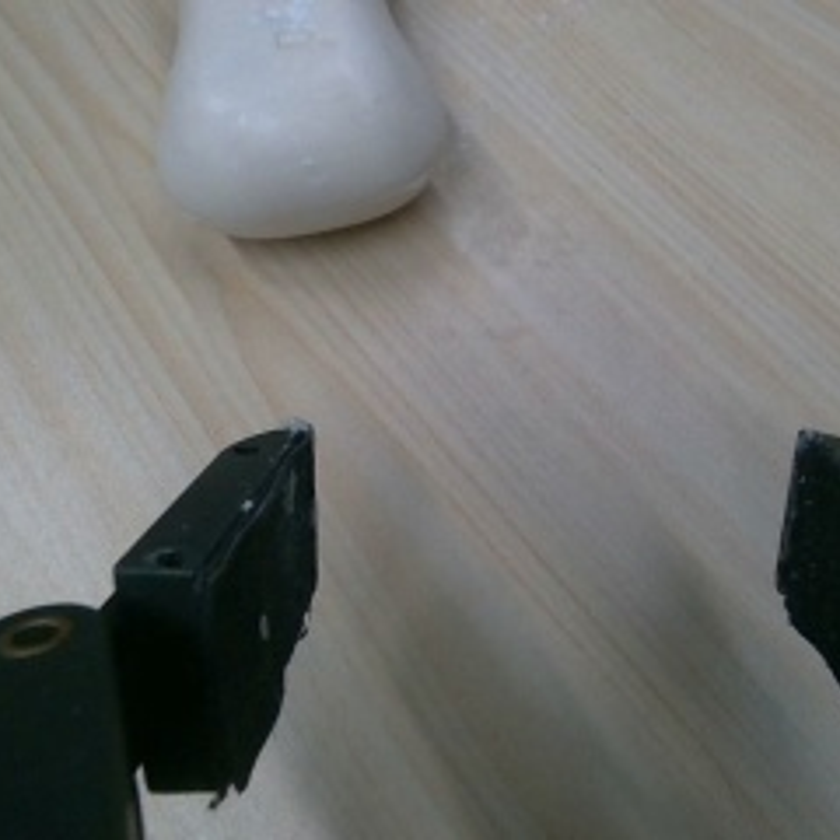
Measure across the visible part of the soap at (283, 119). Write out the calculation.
True size ≈ 5.0 cm
Edge pixels: (162, 119), (449, 119)
Size in pixels = 449 − 162 = 287 px
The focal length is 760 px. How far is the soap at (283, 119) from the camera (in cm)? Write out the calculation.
Depth = focal length × true size / size in pixels = 760 × 5.0 / 287 = 13.2 cm
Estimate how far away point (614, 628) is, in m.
0.126
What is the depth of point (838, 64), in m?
0.165
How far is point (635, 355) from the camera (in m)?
0.142
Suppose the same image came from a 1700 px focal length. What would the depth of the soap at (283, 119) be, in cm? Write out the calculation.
Depth = focal length × true size / size in pixels = 1700 × 5.0 / 287 = 29.6 cm
